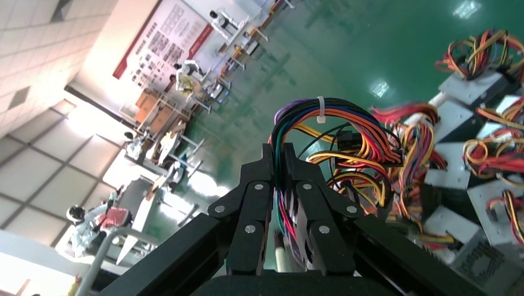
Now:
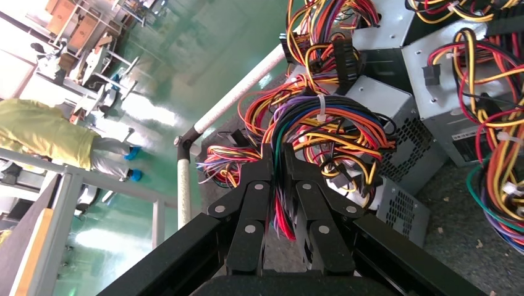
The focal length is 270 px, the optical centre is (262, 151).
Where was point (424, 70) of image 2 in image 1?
[486, 210]
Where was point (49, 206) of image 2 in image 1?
hidden
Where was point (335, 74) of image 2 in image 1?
[420, 206]
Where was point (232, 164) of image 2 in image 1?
hidden
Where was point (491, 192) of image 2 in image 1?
out of view
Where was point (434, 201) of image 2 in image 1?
out of view
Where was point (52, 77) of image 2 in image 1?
[135, 158]
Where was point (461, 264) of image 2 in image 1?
out of view
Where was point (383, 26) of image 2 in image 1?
[449, 170]
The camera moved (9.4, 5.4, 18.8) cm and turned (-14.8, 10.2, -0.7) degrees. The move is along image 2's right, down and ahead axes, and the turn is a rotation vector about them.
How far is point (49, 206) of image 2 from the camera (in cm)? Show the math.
Same point in image 1: hidden, so can't triangulate
Estimated depth ~ 72.6 cm
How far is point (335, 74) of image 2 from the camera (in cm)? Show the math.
Same point in image 1: (420, 206)
Lens distortion: small
Corrected for the turn = (420, 206) rotated by (14.8, -10.2, 0.7) degrees = (358, 135)
Parallax in y = 135 - 74 = 61 px
Pixels from centre = 135 - 151 = -16 px
Depth = (focal length * move down - pixels from centre * move ahead) / parallax = (270 * 5.4 - (-16) * 18.8) / 61 = (1458 - (-300.8)) / 61 = 1758.8 / 61 = 28.8 cm
